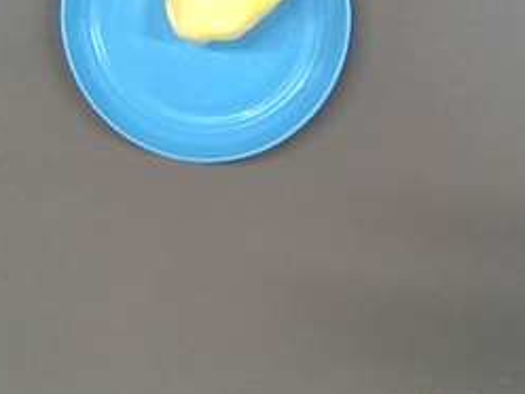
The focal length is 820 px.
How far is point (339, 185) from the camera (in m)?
0.604
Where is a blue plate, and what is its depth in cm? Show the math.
Location: (219, 100)
Edge pixels: (62, 16), (350, 16)
Size in the image = 350 − 62 = 288 px
Physical size ≈ 19.8 cm
Depth = focal length × physical size ÷ size in the image = 820 × 19.8 ÷ 288 = 56.4 cm
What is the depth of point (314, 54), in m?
0.575
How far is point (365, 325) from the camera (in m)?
0.623
